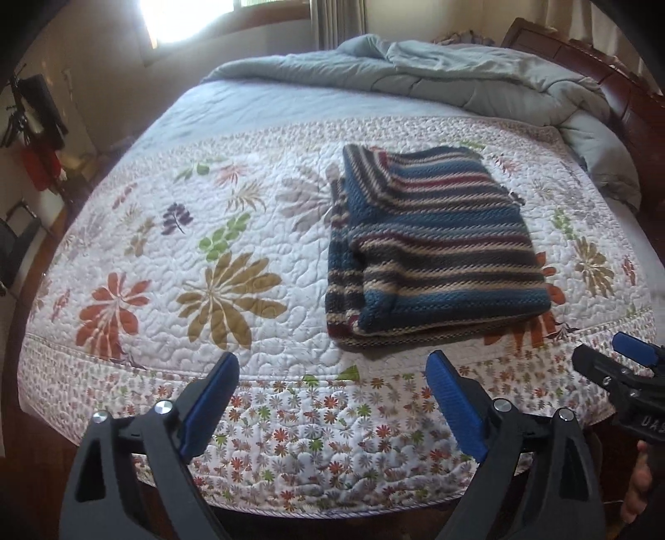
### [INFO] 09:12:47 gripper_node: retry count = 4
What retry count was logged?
4 retries

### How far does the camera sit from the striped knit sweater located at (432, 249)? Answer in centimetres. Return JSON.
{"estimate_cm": 24.6}

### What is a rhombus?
A rhombus is a four-sided shape whose sides are all the same length.

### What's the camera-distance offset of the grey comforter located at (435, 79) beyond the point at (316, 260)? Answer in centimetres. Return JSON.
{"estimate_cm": 28.2}

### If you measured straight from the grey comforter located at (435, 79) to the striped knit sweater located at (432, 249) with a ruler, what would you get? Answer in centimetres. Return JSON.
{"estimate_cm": 78.3}

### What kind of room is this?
A bedroom

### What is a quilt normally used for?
Keeping warm in bed

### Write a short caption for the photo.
A folded striped knit textile lies on a bed with gripper jaws in the foreground.

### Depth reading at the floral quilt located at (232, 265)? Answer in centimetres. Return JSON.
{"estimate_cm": 33.7}

